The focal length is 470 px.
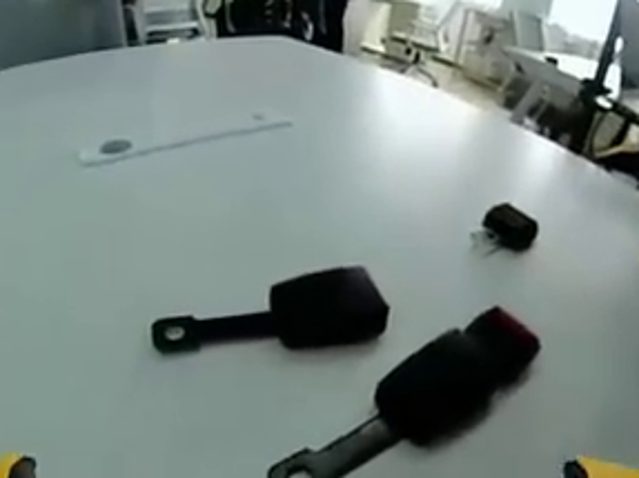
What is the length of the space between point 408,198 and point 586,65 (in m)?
2.23

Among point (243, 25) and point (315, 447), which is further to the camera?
point (243, 25)

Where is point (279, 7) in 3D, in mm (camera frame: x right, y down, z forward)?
(-237, -1435, 2673)

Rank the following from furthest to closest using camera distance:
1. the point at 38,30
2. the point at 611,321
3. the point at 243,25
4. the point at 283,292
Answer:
1. the point at 243,25
2. the point at 38,30
3. the point at 611,321
4. the point at 283,292

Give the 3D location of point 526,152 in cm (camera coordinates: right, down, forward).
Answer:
(32.4, -13.4, 67.9)

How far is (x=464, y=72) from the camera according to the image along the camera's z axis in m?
4.22

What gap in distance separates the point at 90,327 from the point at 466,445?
25.2 centimetres

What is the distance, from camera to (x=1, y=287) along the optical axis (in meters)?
0.30

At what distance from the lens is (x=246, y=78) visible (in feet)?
2.59

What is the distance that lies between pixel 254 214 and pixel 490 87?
13.721 ft

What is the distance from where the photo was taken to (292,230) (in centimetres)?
41.4

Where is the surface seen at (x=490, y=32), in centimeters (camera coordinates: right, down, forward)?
(163.4, -194.5, 395.1)

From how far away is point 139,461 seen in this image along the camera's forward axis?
216 mm

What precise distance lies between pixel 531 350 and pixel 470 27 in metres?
4.50

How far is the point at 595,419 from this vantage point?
0.894 ft

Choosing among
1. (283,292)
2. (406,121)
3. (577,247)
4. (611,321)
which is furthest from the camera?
(406,121)

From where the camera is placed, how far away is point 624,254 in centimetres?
46.4

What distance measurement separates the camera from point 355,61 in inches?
39.68

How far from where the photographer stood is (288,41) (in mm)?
1139

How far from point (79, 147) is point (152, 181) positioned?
5.32 inches

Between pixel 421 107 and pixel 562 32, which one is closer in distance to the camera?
pixel 421 107

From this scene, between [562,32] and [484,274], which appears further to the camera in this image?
[562,32]

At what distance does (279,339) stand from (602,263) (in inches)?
14.06
